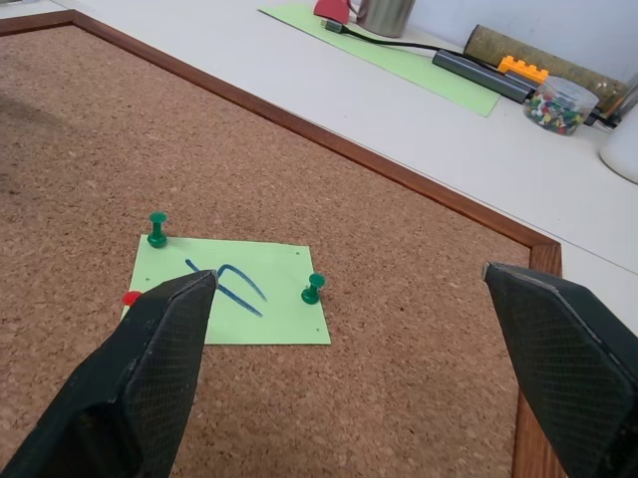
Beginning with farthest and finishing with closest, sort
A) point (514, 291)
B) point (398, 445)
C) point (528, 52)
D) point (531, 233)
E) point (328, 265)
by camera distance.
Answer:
point (528, 52)
point (531, 233)
point (328, 265)
point (398, 445)
point (514, 291)

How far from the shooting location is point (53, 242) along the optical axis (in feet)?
0.50

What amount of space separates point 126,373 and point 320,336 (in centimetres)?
10.1

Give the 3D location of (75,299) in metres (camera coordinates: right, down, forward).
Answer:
(-0.086, 0.021, 0.140)

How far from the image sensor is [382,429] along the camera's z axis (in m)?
0.13

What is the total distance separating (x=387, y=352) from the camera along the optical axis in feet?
0.52

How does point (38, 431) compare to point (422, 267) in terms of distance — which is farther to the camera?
point (422, 267)

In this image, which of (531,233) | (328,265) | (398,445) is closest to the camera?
(398,445)

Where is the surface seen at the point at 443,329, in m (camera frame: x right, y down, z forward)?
(0.055, 0.038, 0.172)

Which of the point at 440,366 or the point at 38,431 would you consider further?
the point at 440,366

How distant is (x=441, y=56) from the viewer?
1.570 ft

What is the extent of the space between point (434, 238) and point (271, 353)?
0.12m

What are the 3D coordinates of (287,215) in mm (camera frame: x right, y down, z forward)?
(-14, -13, 200)

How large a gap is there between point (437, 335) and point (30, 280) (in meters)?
0.16

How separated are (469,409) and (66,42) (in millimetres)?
331

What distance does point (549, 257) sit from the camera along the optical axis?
22.9 centimetres

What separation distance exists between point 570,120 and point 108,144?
441mm

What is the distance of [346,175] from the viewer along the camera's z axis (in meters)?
0.24

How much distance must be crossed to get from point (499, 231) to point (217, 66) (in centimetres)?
23.8

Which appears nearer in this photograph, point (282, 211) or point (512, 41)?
point (282, 211)

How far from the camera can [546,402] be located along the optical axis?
0.08 m

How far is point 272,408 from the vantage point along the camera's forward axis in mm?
129

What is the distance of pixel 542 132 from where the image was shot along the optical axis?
16.21 inches
